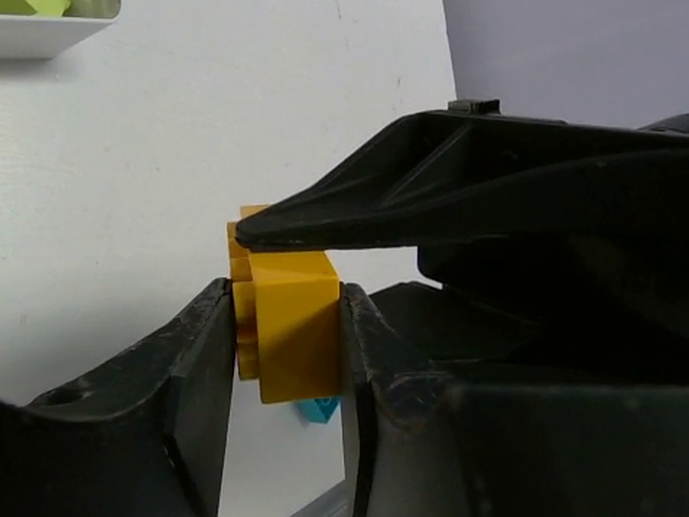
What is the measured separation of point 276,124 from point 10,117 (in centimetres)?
23.5

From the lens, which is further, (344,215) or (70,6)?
(70,6)

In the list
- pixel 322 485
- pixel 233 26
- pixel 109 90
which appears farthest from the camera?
pixel 322 485

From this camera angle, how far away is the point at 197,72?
0.434 meters

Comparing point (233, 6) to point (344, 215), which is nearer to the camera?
point (344, 215)

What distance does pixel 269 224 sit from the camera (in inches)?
5.73

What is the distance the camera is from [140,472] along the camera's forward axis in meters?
0.070

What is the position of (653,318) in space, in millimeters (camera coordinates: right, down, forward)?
(81, 16, 155)

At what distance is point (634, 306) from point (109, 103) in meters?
0.340

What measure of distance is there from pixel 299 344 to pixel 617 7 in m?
0.804

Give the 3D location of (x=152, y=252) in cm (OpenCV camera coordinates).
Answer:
(-13.5, -0.5, 39.0)

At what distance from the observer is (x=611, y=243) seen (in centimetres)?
15.7

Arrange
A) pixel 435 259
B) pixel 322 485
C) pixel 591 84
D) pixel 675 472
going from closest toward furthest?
pixel 675 472, pixel 435 259, pixel 322 485, pixel 591 84

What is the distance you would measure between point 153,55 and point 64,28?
11.9 centimetres

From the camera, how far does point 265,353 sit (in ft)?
0.446

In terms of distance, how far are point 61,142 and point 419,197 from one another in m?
0.278

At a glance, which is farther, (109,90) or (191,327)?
(109,90)

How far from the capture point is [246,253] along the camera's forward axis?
0.485 ft

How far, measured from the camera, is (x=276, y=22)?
1.694ft

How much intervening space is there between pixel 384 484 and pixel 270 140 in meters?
0.453

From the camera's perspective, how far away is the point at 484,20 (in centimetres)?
85.2

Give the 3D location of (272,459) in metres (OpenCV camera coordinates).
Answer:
(-0.060, 0.165, 0.469)

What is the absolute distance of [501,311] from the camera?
177 mm
